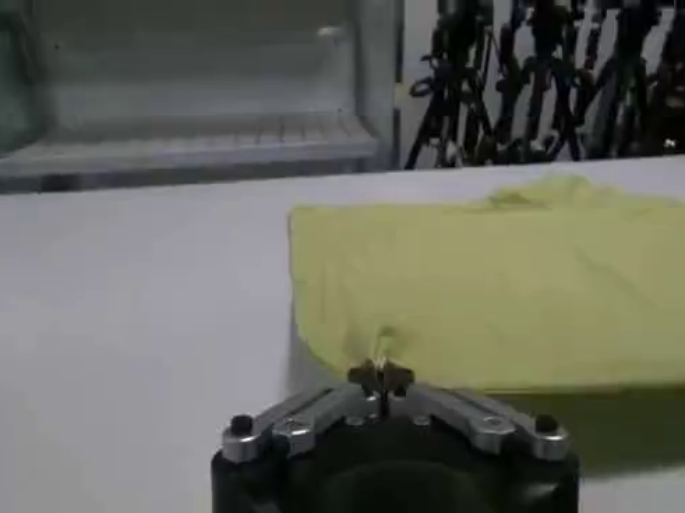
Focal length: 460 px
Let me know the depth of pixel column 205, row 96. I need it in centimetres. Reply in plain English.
Along the camera's viewing axis, pixel column 205, row 96 is 140.7 cm out.
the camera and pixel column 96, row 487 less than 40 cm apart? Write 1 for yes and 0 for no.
1
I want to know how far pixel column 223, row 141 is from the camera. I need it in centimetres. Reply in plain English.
Pixel column 223, row 141 has a depth from the camera of 117.2 cm.
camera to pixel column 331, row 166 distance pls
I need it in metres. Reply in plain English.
The estimated depth of pixel column 331, row 166 from the camera is 1.453 m.
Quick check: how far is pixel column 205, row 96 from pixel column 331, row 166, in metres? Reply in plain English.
Straight-line distance, pixel column 205, row 96 to pixel column 331, row 166: 0.433 m.
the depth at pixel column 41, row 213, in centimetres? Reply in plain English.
Pixel column 41, row 213 has a depth from the camera of 59.8 cm.
